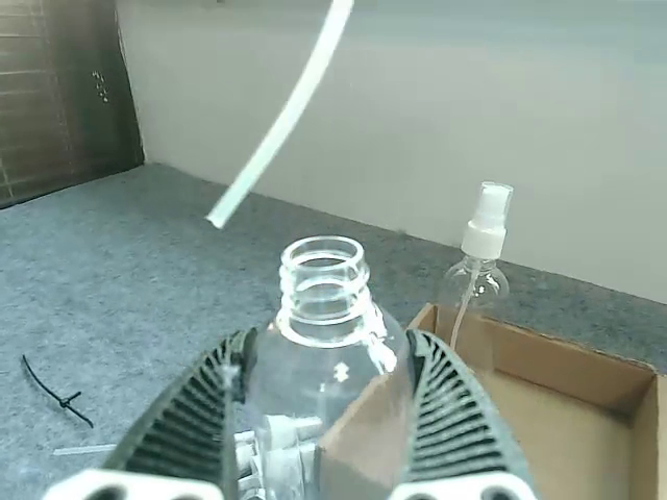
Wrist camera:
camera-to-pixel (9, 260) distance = 48.7 cm.
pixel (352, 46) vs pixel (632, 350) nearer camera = Pixel (632, 350).
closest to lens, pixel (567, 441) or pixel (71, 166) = Pixel (567, 441).
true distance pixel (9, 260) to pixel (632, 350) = 58.6 cm.
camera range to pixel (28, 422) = 30.5 cm.
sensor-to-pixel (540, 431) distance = 29.7 cm.
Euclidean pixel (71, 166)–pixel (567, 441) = 69.4 cm.
